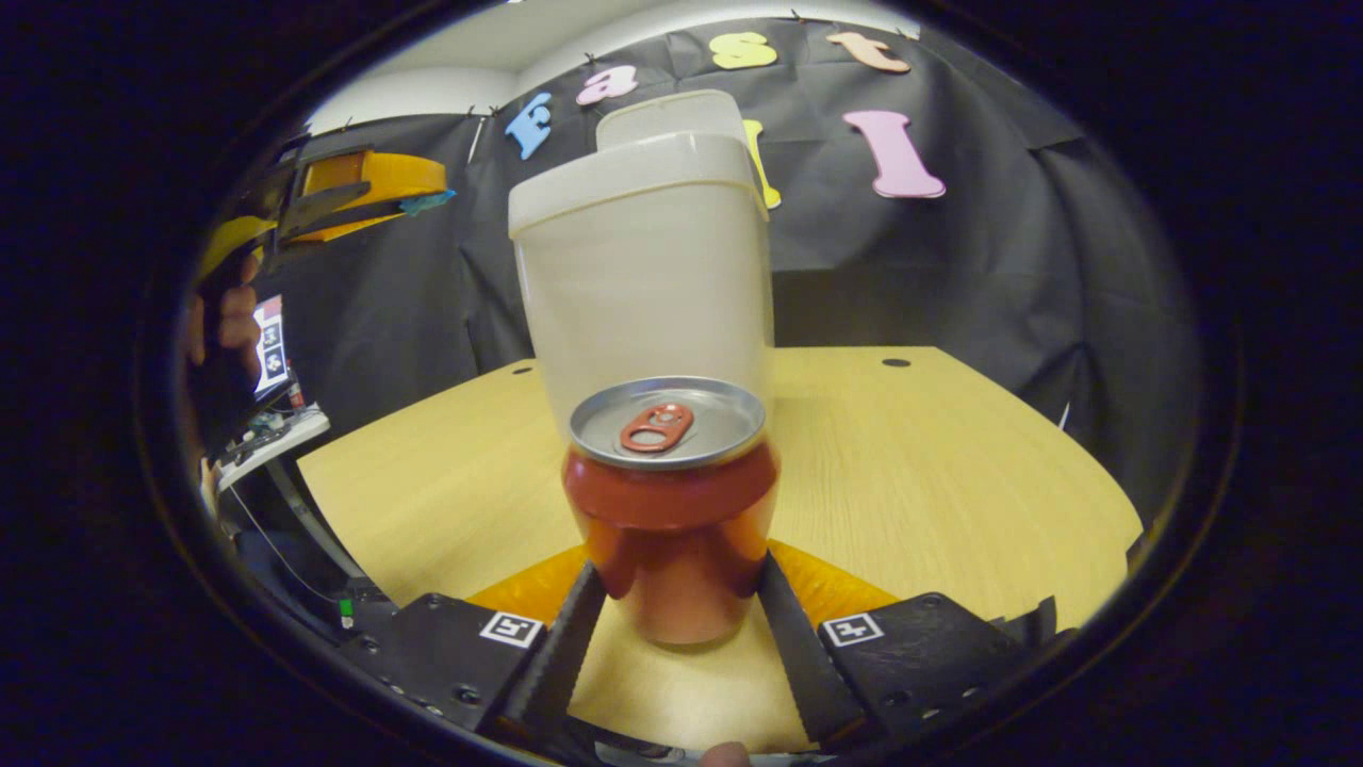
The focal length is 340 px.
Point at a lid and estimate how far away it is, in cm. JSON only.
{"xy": [678, 422], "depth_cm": 9.1}
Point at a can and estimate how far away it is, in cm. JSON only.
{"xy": [669, 464], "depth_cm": 7.5}
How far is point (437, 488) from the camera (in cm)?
28.0
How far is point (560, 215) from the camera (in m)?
0.199
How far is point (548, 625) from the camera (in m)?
0.070
